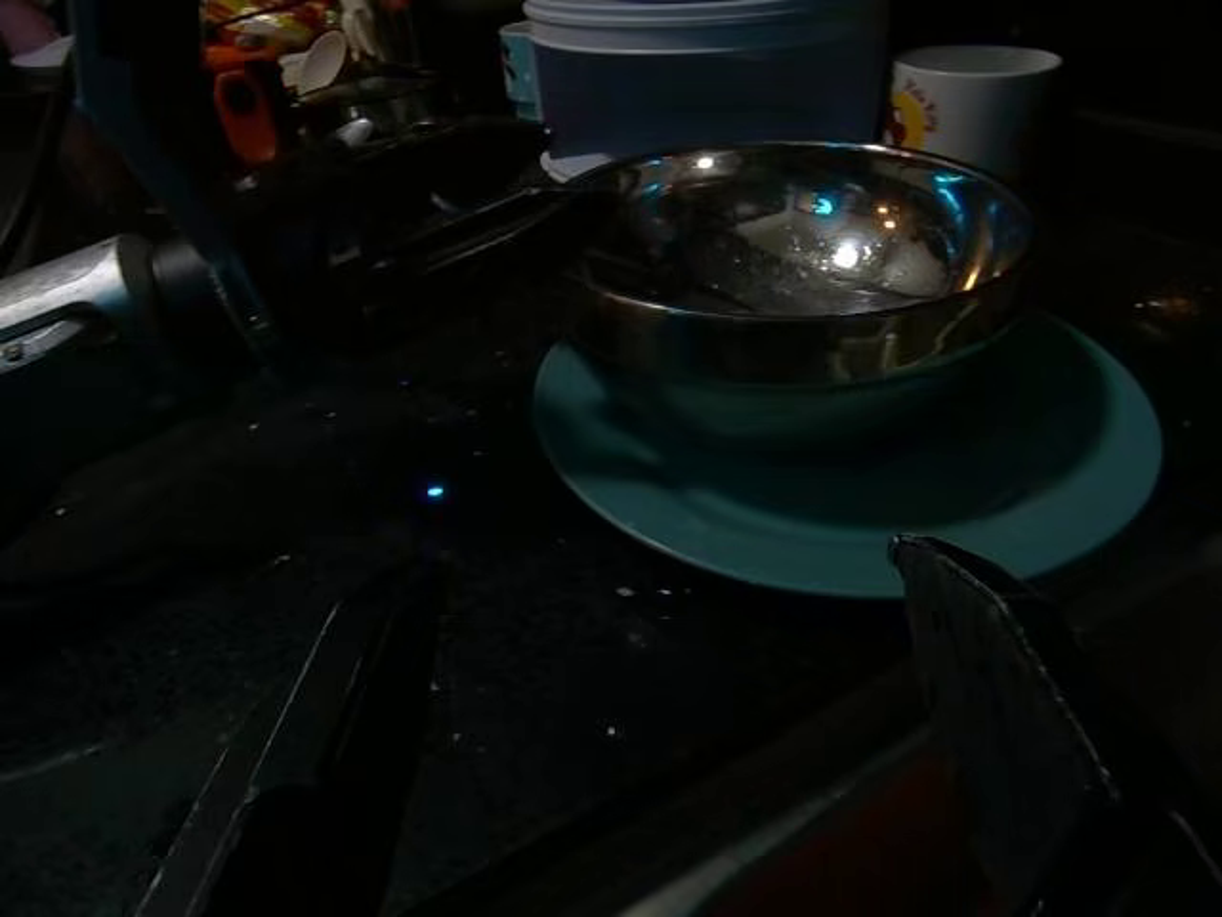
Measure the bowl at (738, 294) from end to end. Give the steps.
True size ≈ 12.7 cm
Endpoints: (579, 294), (1012, 294)
Size in the image = 1012 - 579 = 433 px
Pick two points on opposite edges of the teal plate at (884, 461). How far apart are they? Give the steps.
True size ≈ 18.6 cm
Endpoints: (565, 480), (1160, 446)
Size in the image = sqrt((1160 - 565)^2 + (480 - 446)^2) = 596 px
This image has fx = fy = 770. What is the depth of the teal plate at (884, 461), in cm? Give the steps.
Depth = focal length * true size / size in the image = 770 * 18.6 / 596 = 24.0 cm
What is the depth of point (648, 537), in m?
0.233
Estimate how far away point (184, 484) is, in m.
0.311
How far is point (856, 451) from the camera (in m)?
0.255
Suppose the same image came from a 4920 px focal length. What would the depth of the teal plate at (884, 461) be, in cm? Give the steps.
Depth = focal length * true size / size in the image = 4920 * 18.6 / 596 = 153.5 cm
